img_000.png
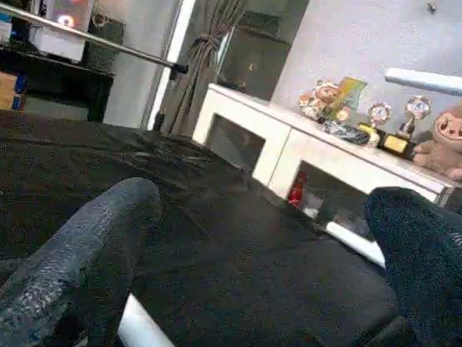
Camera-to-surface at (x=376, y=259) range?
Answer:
57.7 centimetres
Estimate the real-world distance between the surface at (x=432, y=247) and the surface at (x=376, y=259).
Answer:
56.8 centimetres
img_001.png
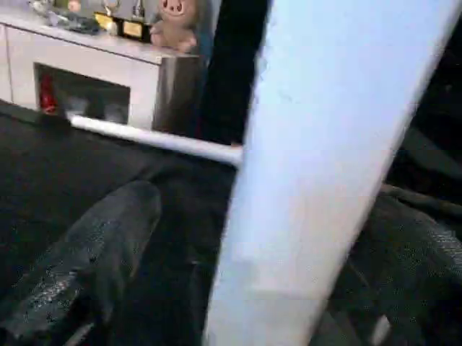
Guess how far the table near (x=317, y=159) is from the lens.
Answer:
6.3 centimetres
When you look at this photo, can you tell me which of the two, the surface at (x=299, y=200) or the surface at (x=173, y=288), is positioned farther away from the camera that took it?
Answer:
The surface at (x=173, y=288)
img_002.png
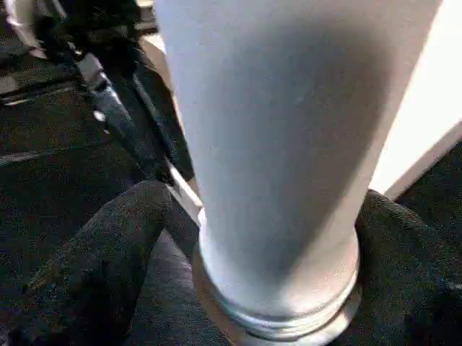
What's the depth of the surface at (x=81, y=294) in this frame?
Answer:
6.3 centimetres
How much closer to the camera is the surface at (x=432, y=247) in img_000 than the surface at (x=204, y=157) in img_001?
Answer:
51.2 centimetres
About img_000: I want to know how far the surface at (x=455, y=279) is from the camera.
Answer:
6.3 centimetres
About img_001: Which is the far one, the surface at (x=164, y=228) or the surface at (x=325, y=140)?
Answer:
The surface at (x=164, y=228)
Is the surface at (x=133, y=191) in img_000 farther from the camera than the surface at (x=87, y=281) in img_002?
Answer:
Yes
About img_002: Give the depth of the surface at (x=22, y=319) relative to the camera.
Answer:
5.7 centimetres
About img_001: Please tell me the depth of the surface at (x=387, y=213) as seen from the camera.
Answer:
7.7 centimetres
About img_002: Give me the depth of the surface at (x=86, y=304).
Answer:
6.3 centimetres
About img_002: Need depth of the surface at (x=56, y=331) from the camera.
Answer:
5.7 centimetres
